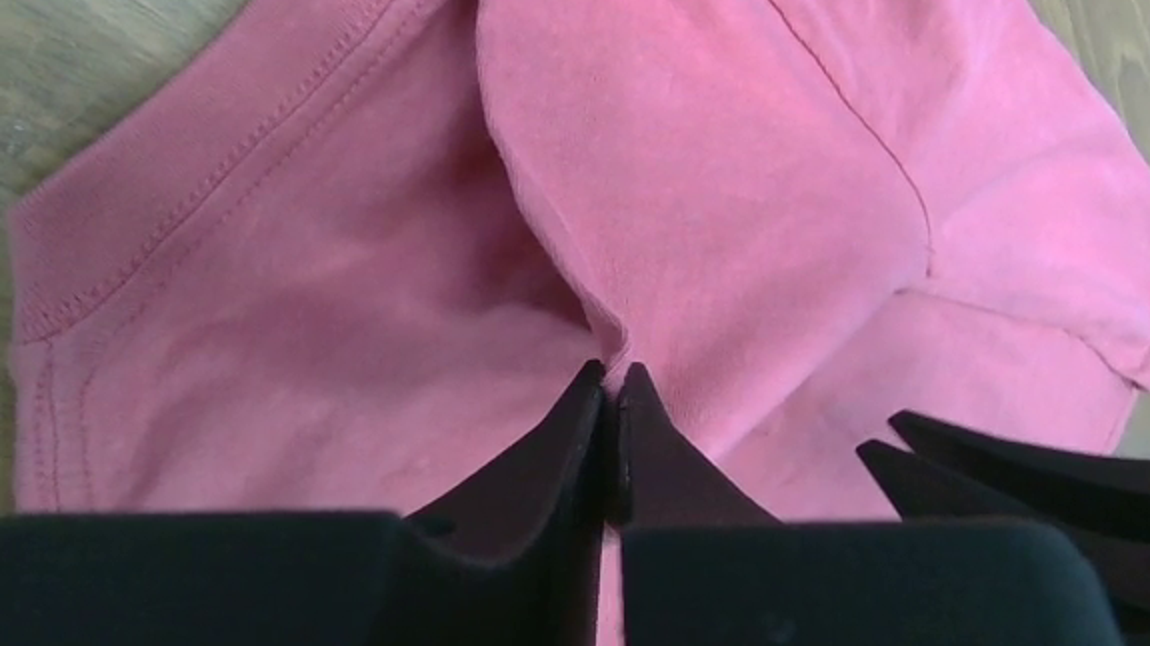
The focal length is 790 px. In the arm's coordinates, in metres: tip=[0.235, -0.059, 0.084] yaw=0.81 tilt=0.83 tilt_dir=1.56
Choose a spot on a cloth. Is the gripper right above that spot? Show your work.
Cloth: at (673, 85)
Going straight down, the gripper lands at: (450, 286)
Offset right in the picture ~ 0.058 m
Offset up in the picture ~ 0.049 m
Picture right, in the arm's axes = (cos(yaw), sin(yaw)) = (cos(0.81), sin(0.81)) = (0.689, 0.724)
Picture up, in the arm's axes = (-sin(yaw), cos(yaw)) = (-0.724, 0.689)
Move = offset right * picture right + offset up * picture up = 0.058 * (0.689, 0.724) + 0.049 * (-0.724, 0.689) = (0.004, 0.076) m
Goal = tip + move = (0.235, -0.059) + (0.004, 0.076) = (0.239, 0.017) m
Distance to move = sqrt(0.004**2 + 0.076**2) = 0.076 m
Lined up (within 0.02 m)? 0.076 >= 0.02, so no
